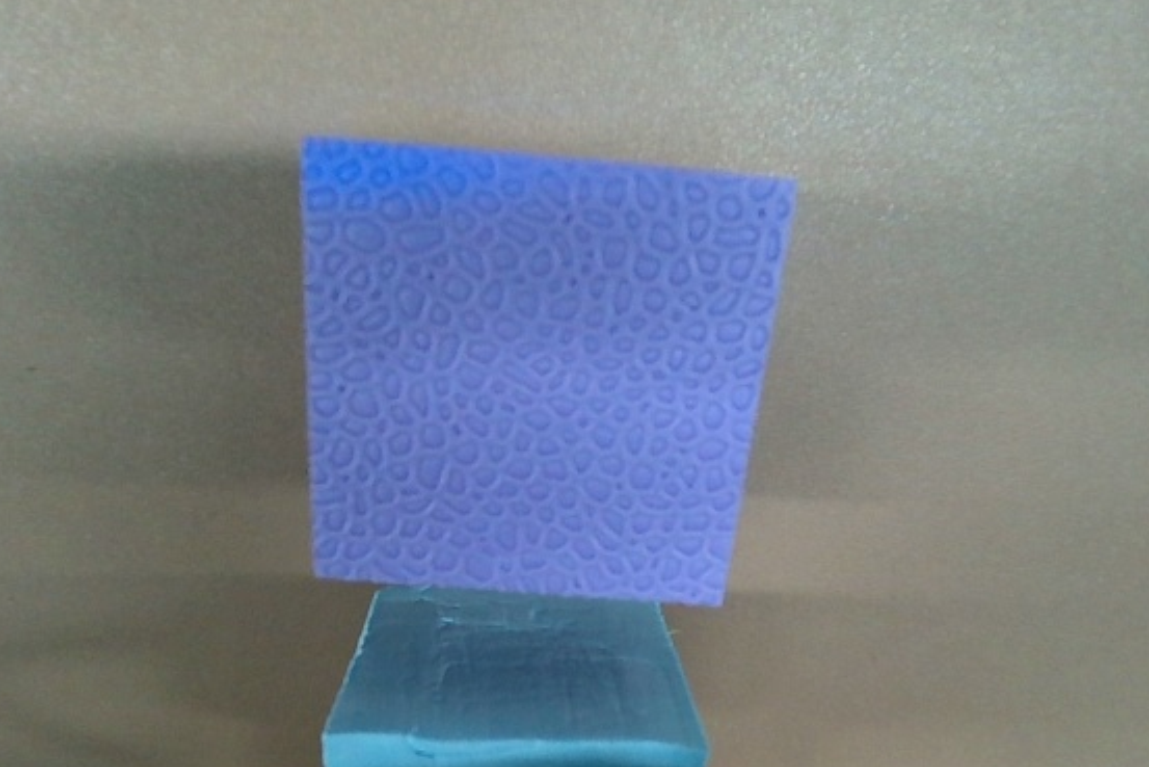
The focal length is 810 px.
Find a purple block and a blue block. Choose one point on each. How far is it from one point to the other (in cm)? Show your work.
Purple block: at (539, 331), depth ~ 10.5 cm
Blue block: at (516, 743), depth ~ 12.9 cm
Offset in the image plane ~ 6.1 cm
Depth offset = 12.9 - 10.5 = 2.4 cm
Distance = sqrt(offset in the image plane**2 + depth offset**2) = sqrt(6.1**2 + 2.4**2) = 6.6 cm
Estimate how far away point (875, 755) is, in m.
0.204
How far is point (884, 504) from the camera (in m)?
0.177
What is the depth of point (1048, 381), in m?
0.167
